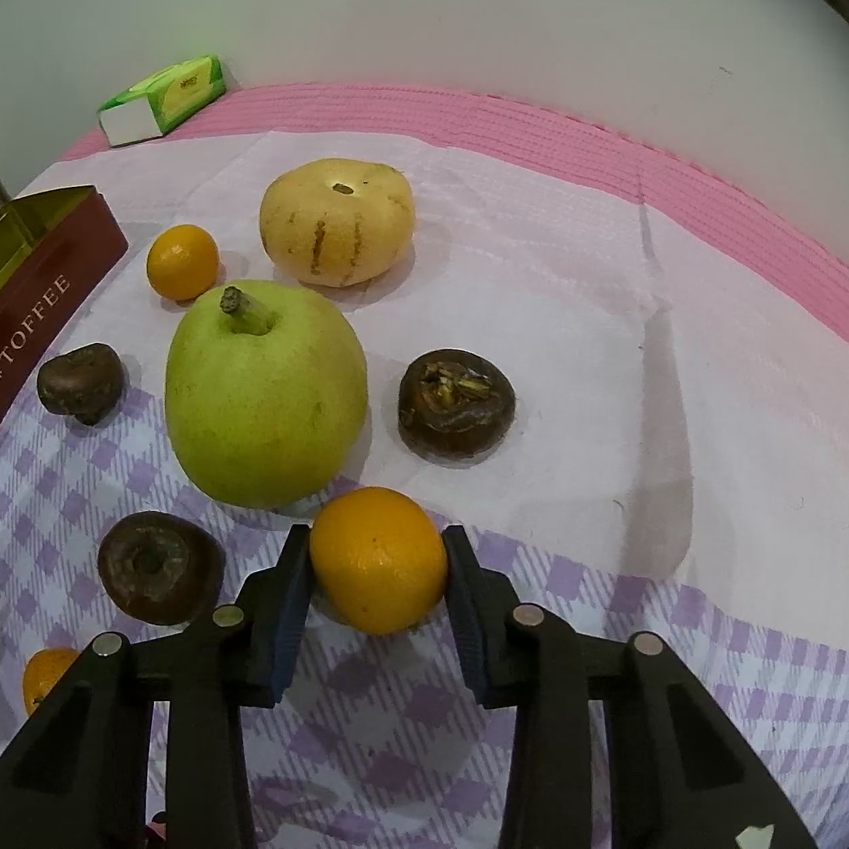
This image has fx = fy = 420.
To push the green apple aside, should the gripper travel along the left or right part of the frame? left
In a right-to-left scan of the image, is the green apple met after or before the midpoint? after
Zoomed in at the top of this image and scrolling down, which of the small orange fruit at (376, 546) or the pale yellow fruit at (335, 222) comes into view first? the pale yellow fruit
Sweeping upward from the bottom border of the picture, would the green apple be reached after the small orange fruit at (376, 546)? yes
